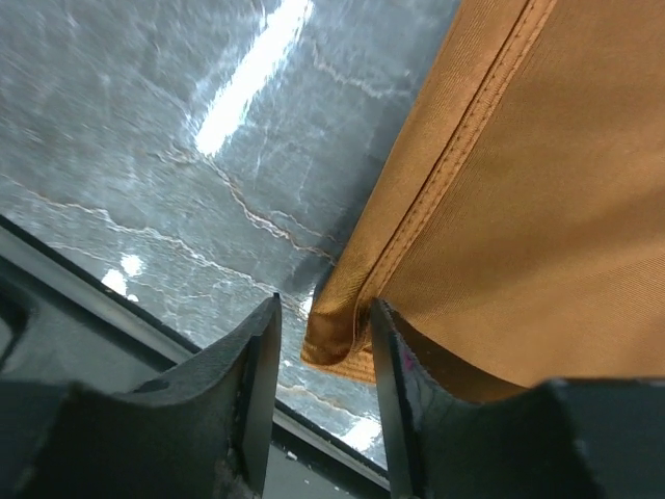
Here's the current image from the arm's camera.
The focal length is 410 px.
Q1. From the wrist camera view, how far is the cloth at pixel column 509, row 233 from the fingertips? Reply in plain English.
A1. The gap between the jaw tips and the cloth at pixel column 509, row 233 is about 6.9 cm.

